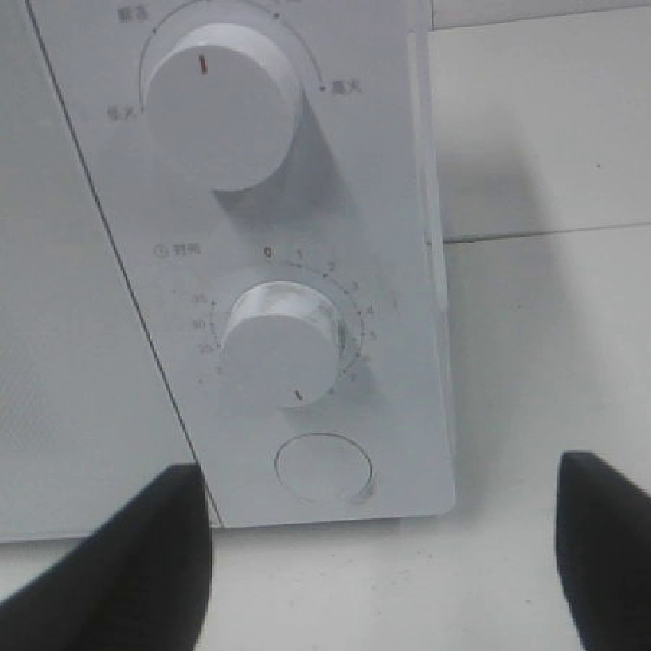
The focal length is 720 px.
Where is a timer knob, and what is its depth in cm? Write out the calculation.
Pixel: (280, 342)
Opposite edges: (282, 282), (282, 407)
Size in the image = 407 − 282 = 125 px
Actual size ≈ 3.9 cm
Depth = focal length × actual size / size in the image = 720 × 3.9 / 125 = 22.5 cm
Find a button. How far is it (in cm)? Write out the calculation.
Pixel: (325, 471)
Opposite edges: (276, 468), (371, 468)
Size in the image = 371 − 276 = 95 px
Actual size ≈ 3.4 cm
Depth = focal length × actual size / size in the image = 720 × 3.4 / 95 = 25.8 cm
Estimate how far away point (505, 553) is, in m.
0.276
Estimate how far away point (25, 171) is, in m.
0.203
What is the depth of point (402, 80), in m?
0.183
